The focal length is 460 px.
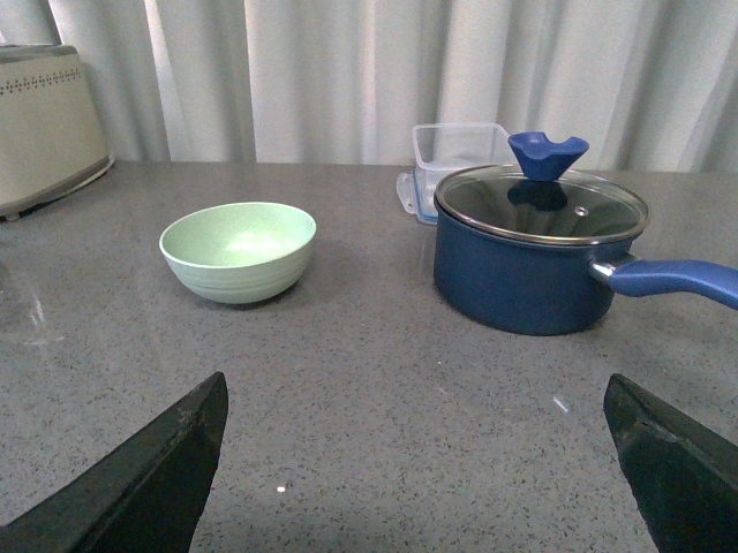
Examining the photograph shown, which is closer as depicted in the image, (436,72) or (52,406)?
(52,406)

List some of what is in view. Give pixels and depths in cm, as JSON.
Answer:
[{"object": "green bowl", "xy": [238, 250], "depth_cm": 46.3}]

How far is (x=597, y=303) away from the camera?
35.5 centimetres

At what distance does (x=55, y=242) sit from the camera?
51.4 centimetres

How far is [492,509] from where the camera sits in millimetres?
239

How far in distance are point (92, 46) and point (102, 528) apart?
0.828 metres

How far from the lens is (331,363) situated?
1.109ft

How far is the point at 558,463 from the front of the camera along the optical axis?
264 mm

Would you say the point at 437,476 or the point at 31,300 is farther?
the point at 31,300

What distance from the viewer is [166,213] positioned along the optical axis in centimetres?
58.8

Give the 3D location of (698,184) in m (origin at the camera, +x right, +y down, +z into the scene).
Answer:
(0.496, -0.147, 0.686)

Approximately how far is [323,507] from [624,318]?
29.7 centimetres

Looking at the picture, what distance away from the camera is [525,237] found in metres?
0.320

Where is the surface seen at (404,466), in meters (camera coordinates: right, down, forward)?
(0.020, 0.106, 0.262)

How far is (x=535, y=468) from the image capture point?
0.260 m

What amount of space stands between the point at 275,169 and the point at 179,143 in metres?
0.176

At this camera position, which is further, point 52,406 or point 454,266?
point 454,266

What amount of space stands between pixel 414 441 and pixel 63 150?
0.638 metres
